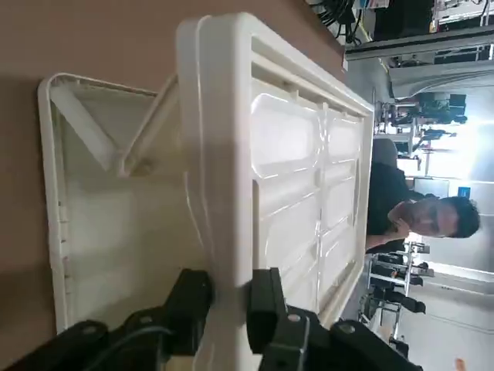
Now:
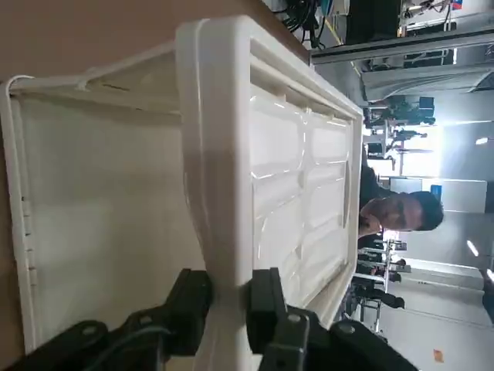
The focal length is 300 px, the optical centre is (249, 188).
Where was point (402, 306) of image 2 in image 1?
[423, 311]
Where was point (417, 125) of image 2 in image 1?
[447, 124]
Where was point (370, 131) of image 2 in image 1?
[395, 129]
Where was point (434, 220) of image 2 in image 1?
[471, 227]
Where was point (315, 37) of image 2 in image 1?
[351, 32]
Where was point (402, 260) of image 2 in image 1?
[424, 264]
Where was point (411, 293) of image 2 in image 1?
[433, 298]
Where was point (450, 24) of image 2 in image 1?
[488, 17]
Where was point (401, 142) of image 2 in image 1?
[428, 141]
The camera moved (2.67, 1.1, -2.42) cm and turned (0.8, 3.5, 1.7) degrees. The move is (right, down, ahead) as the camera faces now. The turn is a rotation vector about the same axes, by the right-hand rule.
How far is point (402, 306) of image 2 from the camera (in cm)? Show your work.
In image 1: (423, 311)
Lens distortion: small
With the camera's turn undone = (423, 311) rotated by (-0.8, -3.5, -1.7) degrees = (404, 307)
Parallax in x = 404 - 402 = 2 px, too small to triangulate
Estimated depth ≈ 598.5 cm
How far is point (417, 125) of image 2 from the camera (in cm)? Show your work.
In image 1: (447, 124)
Lens distortion: small
With the camera's turn undone = (447, 124) rotated by (-0.8, -3.5, -1.7) degrees = (419, 125)
Parallax in x = 419 - 417 = 2 px, too small to triangulate
Estimated depth ≈ 618.3 cm
